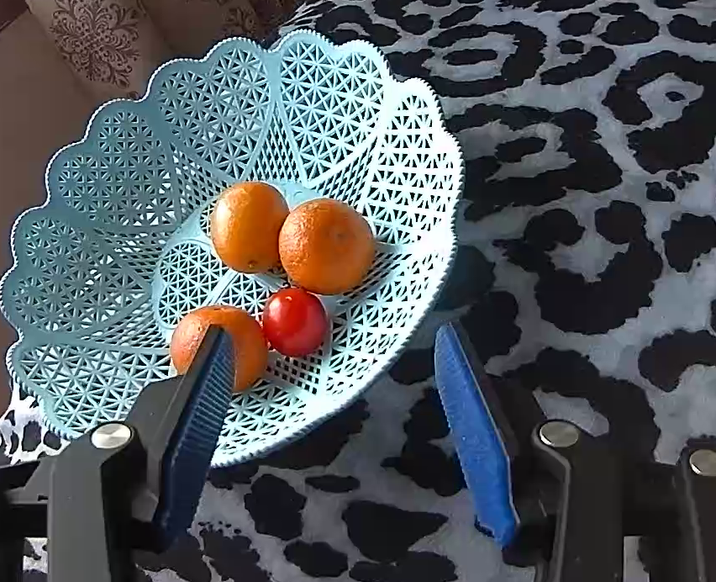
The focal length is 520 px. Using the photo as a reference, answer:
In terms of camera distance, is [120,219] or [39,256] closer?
[39,256]

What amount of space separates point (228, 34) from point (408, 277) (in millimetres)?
580

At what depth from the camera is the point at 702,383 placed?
149 mm

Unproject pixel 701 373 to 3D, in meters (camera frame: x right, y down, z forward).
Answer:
(0.118, 0.034, 0.150)

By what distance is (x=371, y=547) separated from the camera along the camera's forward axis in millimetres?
162

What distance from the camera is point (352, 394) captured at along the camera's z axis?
0.153 meters

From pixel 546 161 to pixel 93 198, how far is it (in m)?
0.233

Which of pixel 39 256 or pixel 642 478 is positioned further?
pixel 39 256

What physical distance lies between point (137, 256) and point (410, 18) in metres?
0.228

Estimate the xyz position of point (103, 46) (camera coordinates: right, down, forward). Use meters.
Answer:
(-0.307, -0.283, 0.515)

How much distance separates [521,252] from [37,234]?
23.2 centimetres

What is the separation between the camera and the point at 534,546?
0.070 m

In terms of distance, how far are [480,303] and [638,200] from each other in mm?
80

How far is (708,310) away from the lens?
159 mm

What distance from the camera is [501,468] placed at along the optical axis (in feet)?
0.258

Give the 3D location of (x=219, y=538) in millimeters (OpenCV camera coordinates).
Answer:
(-51, 97, 178)

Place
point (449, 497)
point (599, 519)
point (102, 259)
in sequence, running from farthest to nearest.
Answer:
point (102, 259) → point (449, 497) → point (599, 519)

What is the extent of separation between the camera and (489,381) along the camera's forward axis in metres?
0.099

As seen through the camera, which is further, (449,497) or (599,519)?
(449,497)

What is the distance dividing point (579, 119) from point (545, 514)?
8.16 inches

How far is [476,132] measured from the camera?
9.61 inches

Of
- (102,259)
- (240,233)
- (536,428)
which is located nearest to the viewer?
(536,428)

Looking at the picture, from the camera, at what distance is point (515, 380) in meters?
0.179
